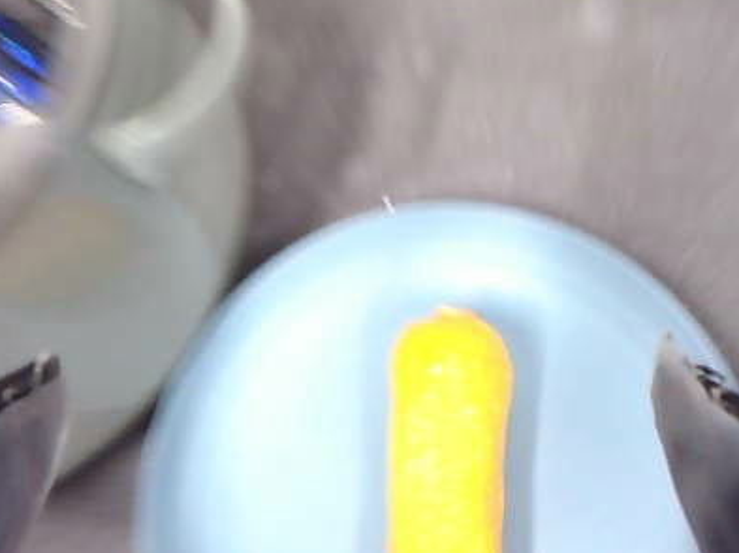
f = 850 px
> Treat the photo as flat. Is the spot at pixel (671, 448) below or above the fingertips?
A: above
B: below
B: below
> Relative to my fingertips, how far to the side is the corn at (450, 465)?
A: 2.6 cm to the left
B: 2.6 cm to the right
B: 2.6 cm to the right
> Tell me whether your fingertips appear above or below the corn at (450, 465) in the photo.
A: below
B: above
B: above
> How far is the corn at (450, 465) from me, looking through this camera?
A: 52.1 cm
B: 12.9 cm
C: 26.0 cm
C: 26.0 cm
